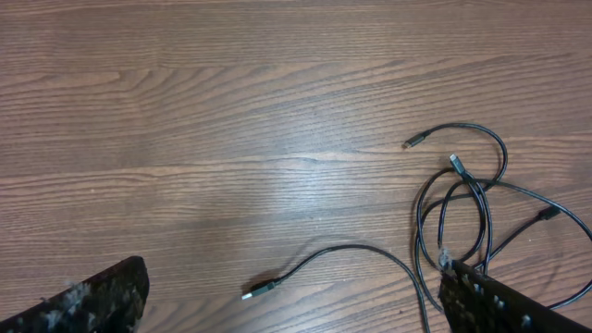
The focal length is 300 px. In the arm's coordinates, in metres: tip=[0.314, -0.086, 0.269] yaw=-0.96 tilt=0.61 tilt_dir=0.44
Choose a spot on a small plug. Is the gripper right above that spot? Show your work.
Small plug: pixel (268, 285)
Spot straight below the gripper: (267, 226)
Offset right in the picture ~ 0.003 m
Offset up in the picture ~ -0.067 m
Picture right, in the arm's axes = (cos(yaw), sin(yaw)) = (cos(-0.96), sin(-0.96)) = (0.574, -0.819)
Picture up, in the arm's axes = (-sin(yaw), cos(yaw)) = (0.819, 0.574)
Move = offset right * picture right + offset up * picture up = 0.003 * (0.574, -0.819) + (-0.067) * (0.819, 0.574) = (-0.053, -0.041) m
New position = tip + move = (0.314, -0.086) + (-0.053, -0.041) = (0.261, -0.127) m
Distance to move = sqrt((-0.053)**2 + (-0.041)**2) = 0.067 m
Lined up (within 0.02 m)? 0.067 >= 0.02, so no
